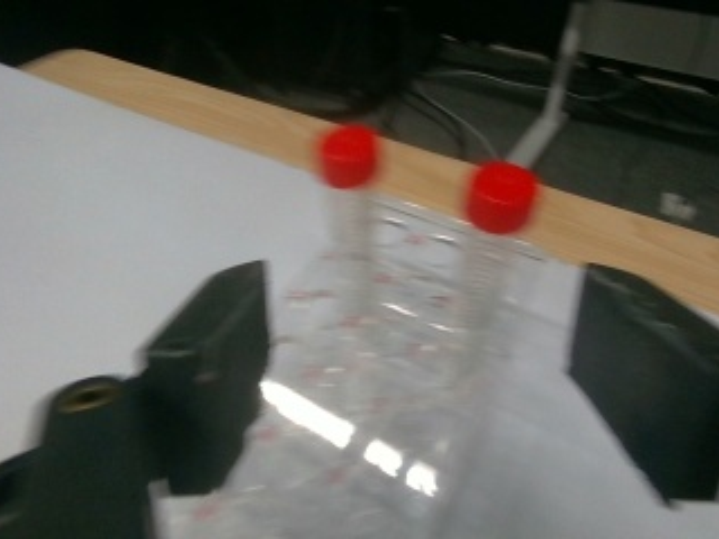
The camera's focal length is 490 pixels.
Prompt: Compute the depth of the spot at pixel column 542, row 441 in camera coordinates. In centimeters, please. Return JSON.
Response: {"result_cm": 21.2}

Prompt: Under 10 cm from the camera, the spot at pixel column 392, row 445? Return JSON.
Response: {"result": false}

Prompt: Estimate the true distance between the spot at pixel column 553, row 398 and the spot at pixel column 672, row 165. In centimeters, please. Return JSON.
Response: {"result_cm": 150.9}

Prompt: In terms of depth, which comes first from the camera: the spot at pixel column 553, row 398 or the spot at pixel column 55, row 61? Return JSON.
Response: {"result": "spot at pixel column 553, row 398"}

